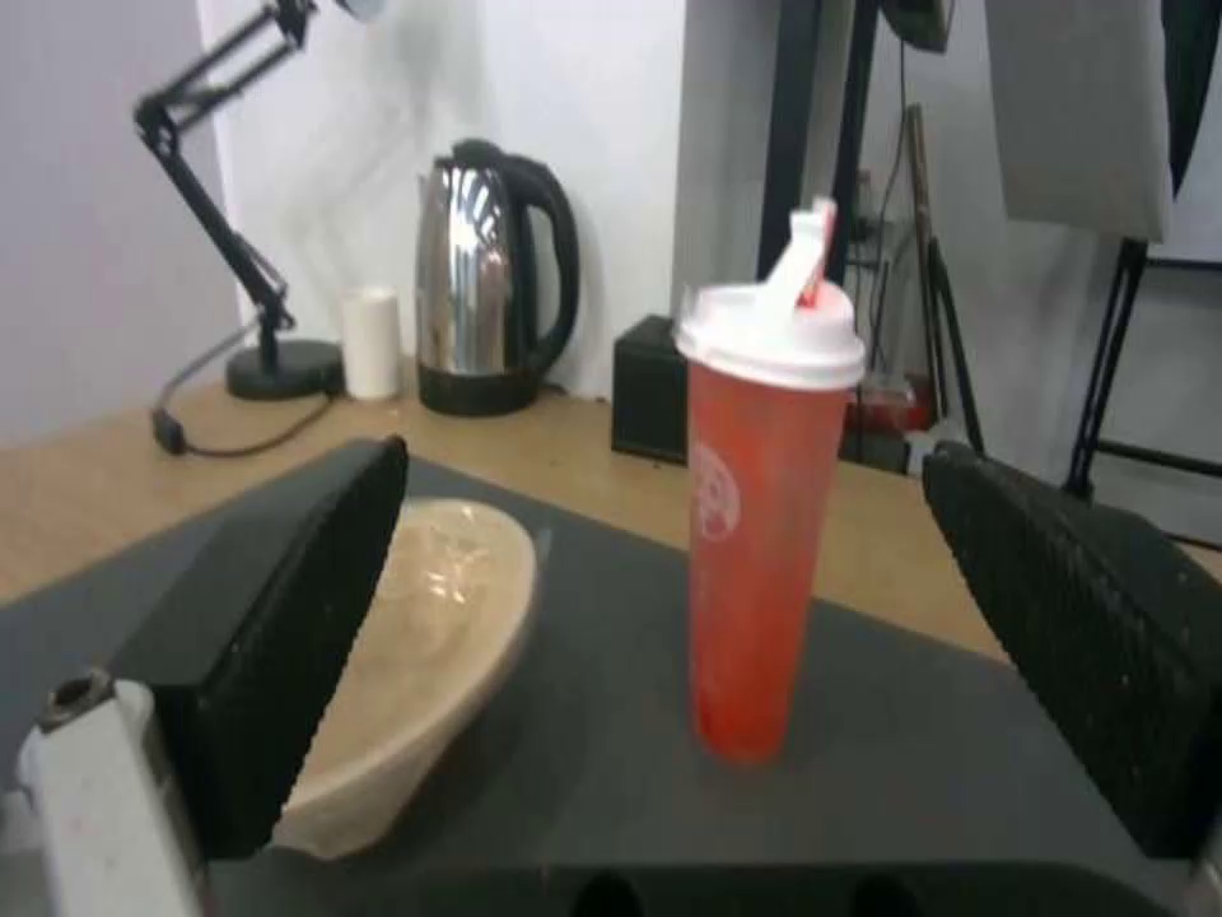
width (the cup @ (x=371, y=345)) (cm) = 7.1
depth at the beige-filled bowl (cm) = 37.3
